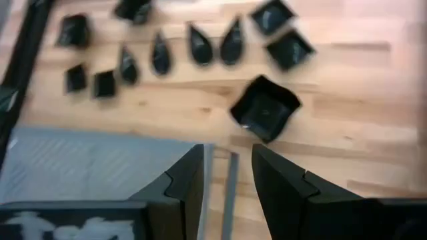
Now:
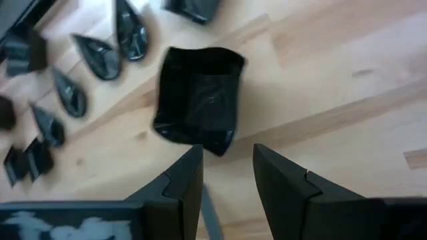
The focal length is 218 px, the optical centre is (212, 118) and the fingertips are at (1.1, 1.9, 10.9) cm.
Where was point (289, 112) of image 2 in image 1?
[305, 139]
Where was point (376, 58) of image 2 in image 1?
[356, 134]
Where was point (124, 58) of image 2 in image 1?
[217, 57]
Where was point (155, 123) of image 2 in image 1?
[233, 109]
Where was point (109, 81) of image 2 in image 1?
[197, 64]
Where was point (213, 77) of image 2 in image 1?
[273, 100]
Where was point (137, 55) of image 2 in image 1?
[228, 60]
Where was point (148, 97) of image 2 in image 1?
[223, 90]
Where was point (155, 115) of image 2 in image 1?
[233, 106]
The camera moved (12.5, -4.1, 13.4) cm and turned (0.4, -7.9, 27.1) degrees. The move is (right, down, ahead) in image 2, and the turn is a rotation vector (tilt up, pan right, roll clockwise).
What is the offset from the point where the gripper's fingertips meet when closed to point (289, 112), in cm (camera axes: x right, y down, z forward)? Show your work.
Match in image 1: (305, 139)
Lens distortion: small
Without the rotation = (305, 139) rotated by (-0.4, 7.9, -27.1) degrees = (342, 87)
Shift in x = 342 - 289 = 53 px
Pixels from centre = 342 - 212 = 130 px
Depth = (focal length * move right - pixels from centre * move ahead) / shift = (218 * 12.5 - 130 * 13.4) / 53 = (2725 - 1742) / 53 = 983 / 53 = 18.5 cm
Right of the camera: about 6.7 cm
Down from the camera: about -0.5 cm
From the fingertips = (right, down, depth) - fingertips = (6.7, -0.5, 18.5) - (1.1, 1.9, 10.9) = (5.6, -2.4, 7.6) cm
Between the fingers? no
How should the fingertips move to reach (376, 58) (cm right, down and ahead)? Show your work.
Match in image 1: (356, 134)
Lens distortion: small, but the parallax is too slight for a reliable depth
Estimated depth: about 15.3 cm
Right of the camera: about 11.8 cm
Down from the camera: about -4.3 cm
From the fingertips = (right, down, depth) - fingertips = (11.8, -4.3, 15.3) - (1.1, 1.9, 10.9) = (10.7, -6.2, 4.4) cm
Between the fingers? no
